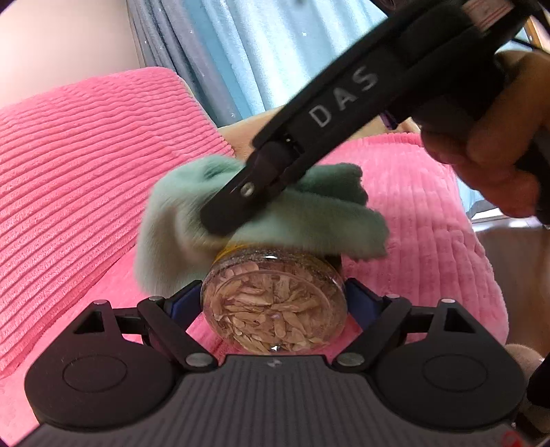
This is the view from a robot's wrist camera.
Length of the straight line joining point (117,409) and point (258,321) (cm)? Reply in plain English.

That's roughly 8.4 cm.

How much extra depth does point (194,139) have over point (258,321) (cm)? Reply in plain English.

51.8 cm.

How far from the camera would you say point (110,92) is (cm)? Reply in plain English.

Roughly 45.8 cm.

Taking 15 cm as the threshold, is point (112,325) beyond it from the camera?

No

